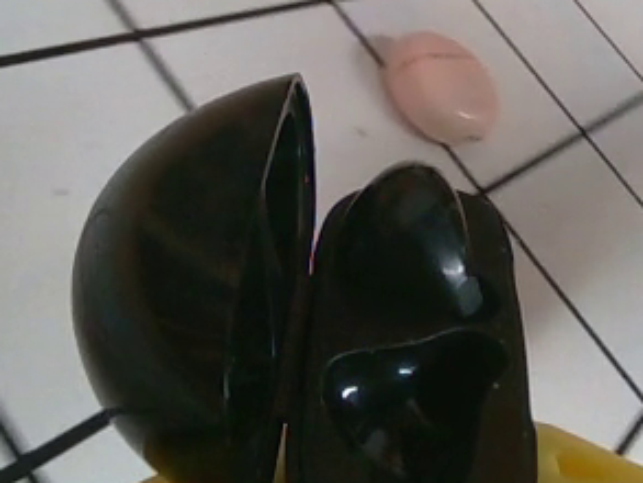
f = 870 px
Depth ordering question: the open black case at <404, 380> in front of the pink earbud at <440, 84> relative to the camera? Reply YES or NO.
YES
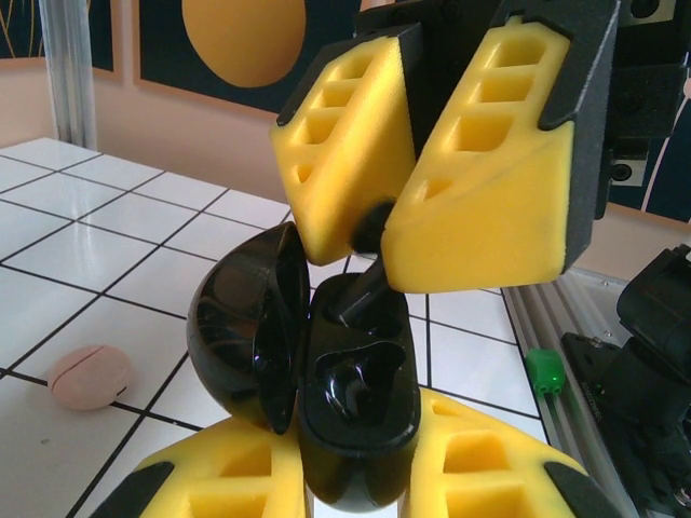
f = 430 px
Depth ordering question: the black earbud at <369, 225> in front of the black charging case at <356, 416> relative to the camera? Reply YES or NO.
NO
